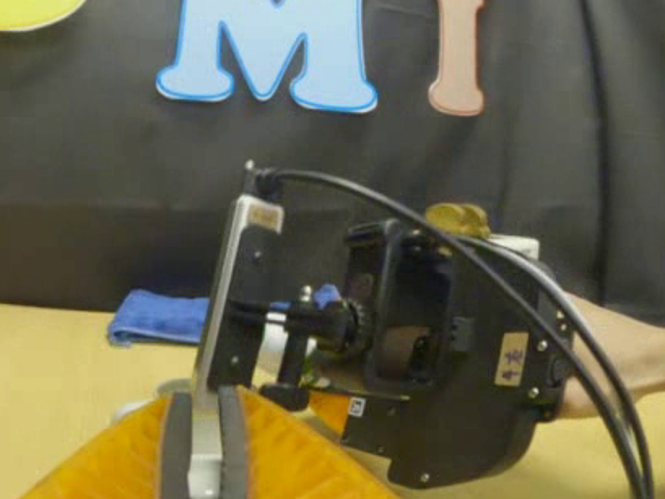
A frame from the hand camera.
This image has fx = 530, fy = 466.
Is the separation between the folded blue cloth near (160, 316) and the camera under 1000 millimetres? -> yes
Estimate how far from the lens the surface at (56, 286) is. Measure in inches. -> That's 27.9 inches.
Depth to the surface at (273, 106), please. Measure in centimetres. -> I'd say 78.4 centimetres.
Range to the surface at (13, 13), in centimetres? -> Estimated at 59.8 centimetres.
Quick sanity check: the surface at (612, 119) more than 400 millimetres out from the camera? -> yes
